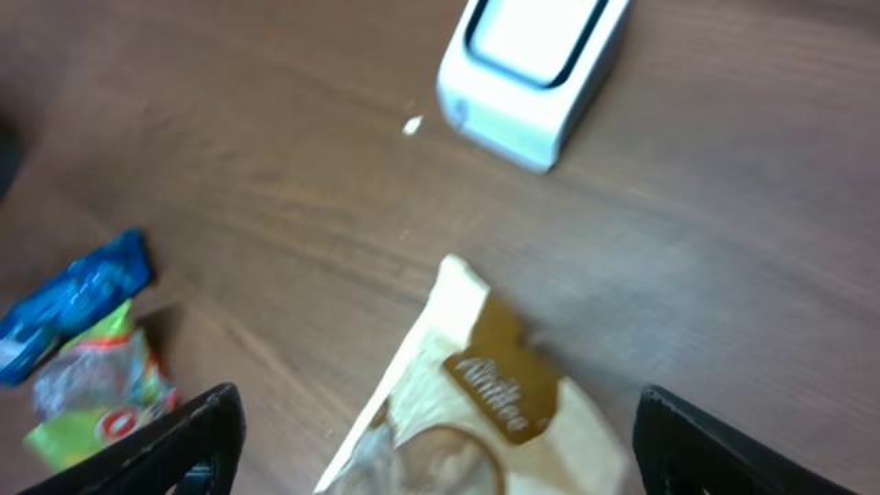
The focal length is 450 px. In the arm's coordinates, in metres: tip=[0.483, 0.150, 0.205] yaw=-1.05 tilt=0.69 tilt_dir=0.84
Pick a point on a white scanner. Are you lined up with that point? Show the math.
White scanner: pixel (532, 47)
Spot straight below the gripper: (512, 369)
Gap right in the picture ≈ 0.022 m
Gap up in the picture ≈ 0.180 m
Picture right, in the arm's axes = (cos(yaw), sin(yaw)) = (cos(-1.05), sin(-1.05)) = (0.498, -0.867)
Picture up, in the arm's axes = (-sin(yaw), cos(yaw)) = (0.867, 0.498)
Move = gap right · picture right + gap up · picture up = 0.022 · (0.498, -0.867) + 0.180 · (0.867, 0.498) = (0.167, 0.071) m
Target = tip + move = (0.483, 0.150) + (0.167, 0.071) = (0.650, 0.221) m
Length of the move = √(0.167² + 0.071²) = 0.181 m
Lined up (within 0.02 m)? 0.181 ≥ 0.02, so no
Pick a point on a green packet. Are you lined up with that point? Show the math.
Green packet: pixel (69, 437)
Spot straight below the gripper: (512, 369)
Gap right in the picture ≈ -0.289 m
Gap up in the picture ≈ -0.048 m
Picture right, in the arm's axes = (cos(yaw), sin(yaw)) = (cos(-1.05), sin(-1.05)) = (0.498, -0.867)
Picture up, in the arm's axes = (-sin(yaw), cos(yaw)) = (0.867, 0.498)
Move = gap right · picture right + gap up · picture up = -0.289 · (0.498, -0.867) + (-0.048) · (0.867, 0.498) = (-0.186, 0.227) m
Target = tip + move = (0.483, 0.150) + (-0.186, 0.227) = (0.297, 0.377) m
Length of the move = √((-0.186)² + 0.227²) = 0.293 m
Lined up (within 0.02 m)? 0.293 ≥ 0.02, so no
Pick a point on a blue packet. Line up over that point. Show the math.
Blue packet: pixel (102, 281)
Spot straight below the gripper: (512, 369)
Gap right in the picture ≈ -0.331 m
Gap up in the picture ≈ 0.063 m
Picture right, in the arm's axes = (cos(yaw), sin(yaw)) = (cos(-1.05), sin(-1.05)) = (0.498, -0.867)
Picture up, in the arm's axes = (-sin(yaw), cos(yaw)) = (0.867, 0.498)
Move = gap right · picture right + gap up · picture up = -0.331 · (0.498, -0.867) + 0.063 · (0.867, 0.498) = (-0.110, 0.318) m
Target = tip + move = (0.483, 0.150) + (-0.110, 0.318) = (0.373, 0.468) m
Length of the move = √((-0.110)² + 0.318²) = 0.336 m
Lined up before moving (within 0.02 m)? 0.336 ≥ 0.02, so no
